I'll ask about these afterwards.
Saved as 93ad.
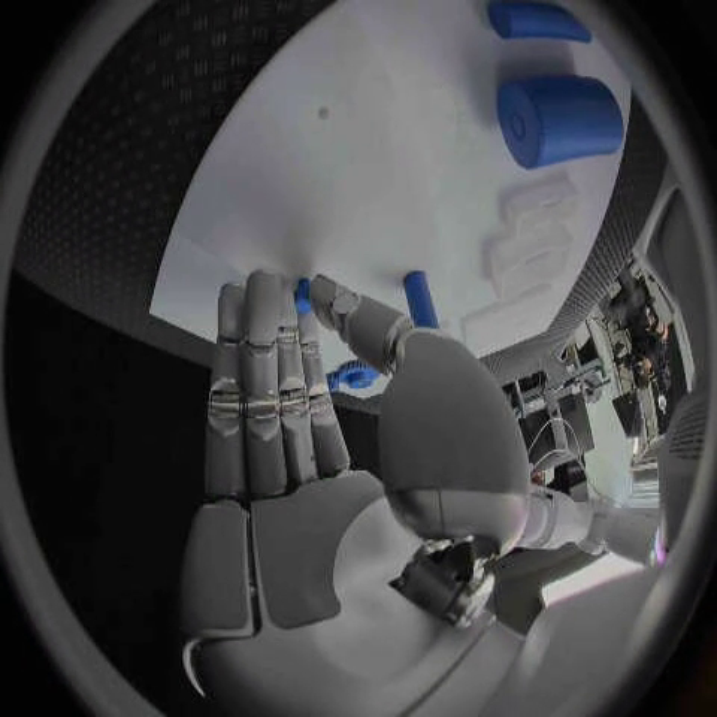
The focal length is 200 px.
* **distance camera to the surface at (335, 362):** 10.2 inches.
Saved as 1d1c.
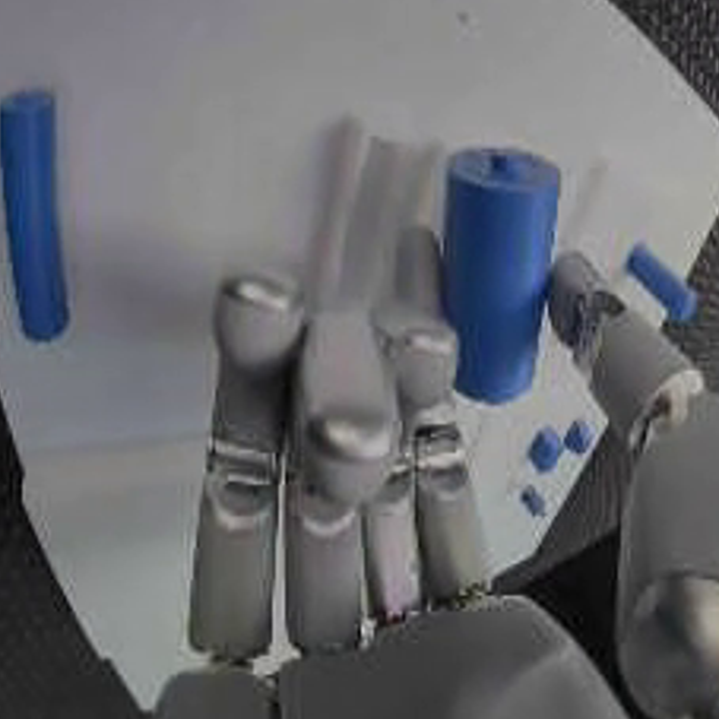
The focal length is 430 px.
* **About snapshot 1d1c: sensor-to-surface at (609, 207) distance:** 6.9 inches.
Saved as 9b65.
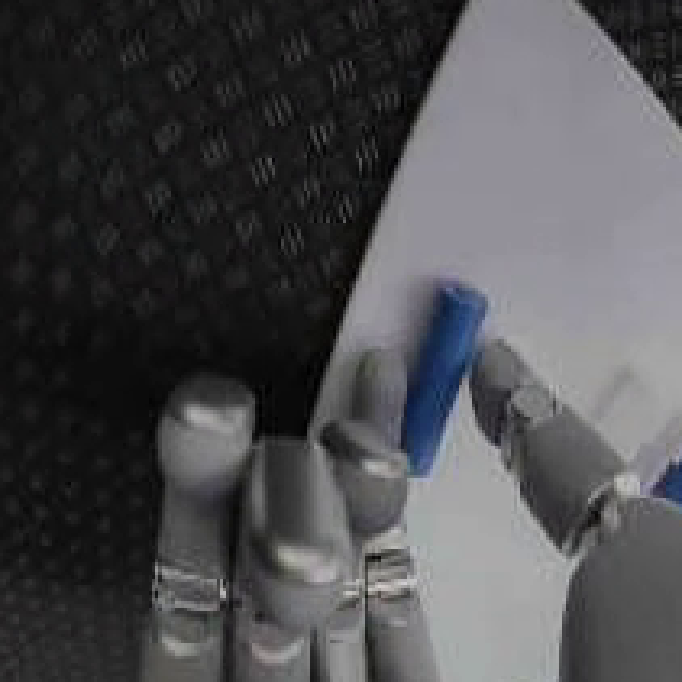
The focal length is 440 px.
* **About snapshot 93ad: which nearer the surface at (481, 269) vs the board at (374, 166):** The board at (374, 166).
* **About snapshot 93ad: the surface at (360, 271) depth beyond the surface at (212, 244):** 1.6 inches.
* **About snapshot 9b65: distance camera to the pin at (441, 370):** 5.0 inches.
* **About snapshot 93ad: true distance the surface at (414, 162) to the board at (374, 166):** 0.8 inches.
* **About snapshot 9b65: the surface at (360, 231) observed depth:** 4.8 inches.
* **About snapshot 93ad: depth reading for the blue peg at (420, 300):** 4.8 inches.
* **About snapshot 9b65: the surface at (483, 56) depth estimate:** 3.9 inches.
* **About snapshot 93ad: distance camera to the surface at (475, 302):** 7.1 inches.
